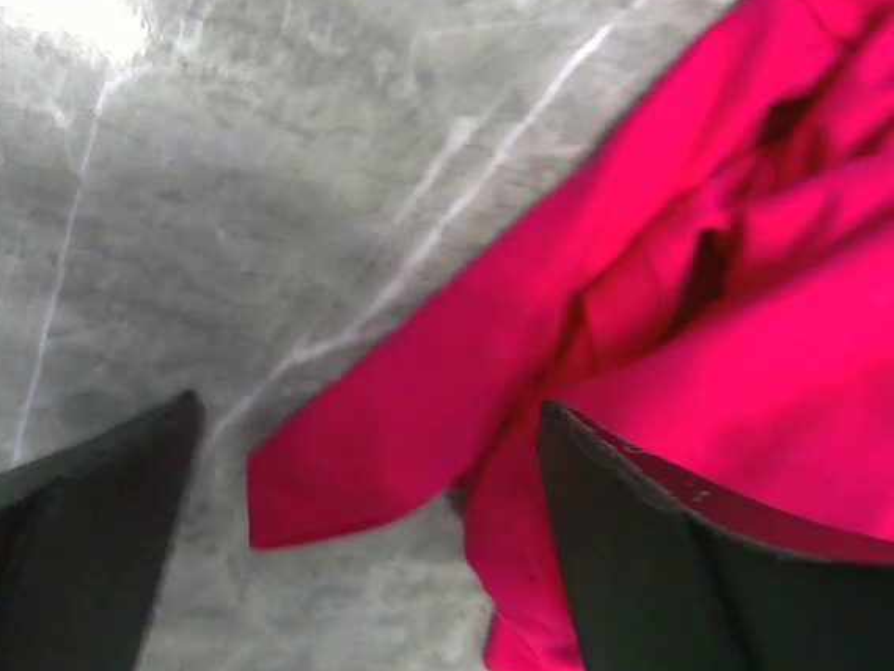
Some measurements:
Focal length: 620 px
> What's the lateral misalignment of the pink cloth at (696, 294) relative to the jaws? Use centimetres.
9.0 centimetres to the right
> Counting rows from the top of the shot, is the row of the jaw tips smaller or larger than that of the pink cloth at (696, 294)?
larger
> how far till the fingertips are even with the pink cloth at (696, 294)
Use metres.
0.036 metres
